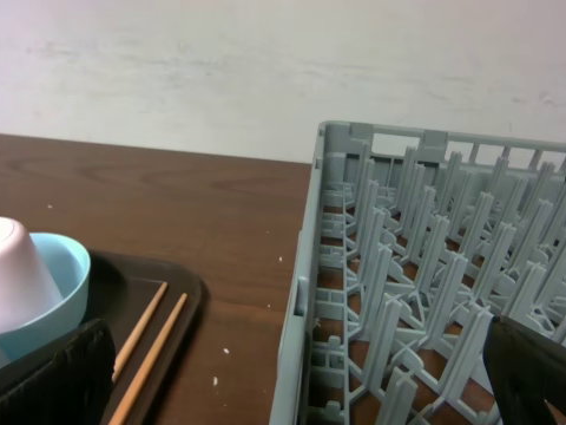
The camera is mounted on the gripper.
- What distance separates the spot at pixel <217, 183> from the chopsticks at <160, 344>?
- 28.3cm.
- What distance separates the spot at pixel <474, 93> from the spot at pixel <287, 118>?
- 27.2cm.
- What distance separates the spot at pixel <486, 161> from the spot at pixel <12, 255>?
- 52.6cm.
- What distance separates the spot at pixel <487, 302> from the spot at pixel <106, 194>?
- 45.1cm.
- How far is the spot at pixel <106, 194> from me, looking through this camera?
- 49.5cm.
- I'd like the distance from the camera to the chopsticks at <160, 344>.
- 28.8cm.
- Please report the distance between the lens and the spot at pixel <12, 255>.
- 25.3cm.
